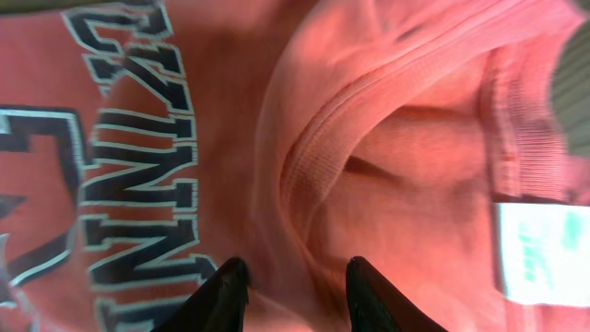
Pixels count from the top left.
If this image were projected onto a see-through screen, is the white neck tag near (544, 229) on the left or right for viewers behind the screen?
Left.
To centre the white neck tag near (544, 229) in the photo, should the camera be panned right or left?
Right.
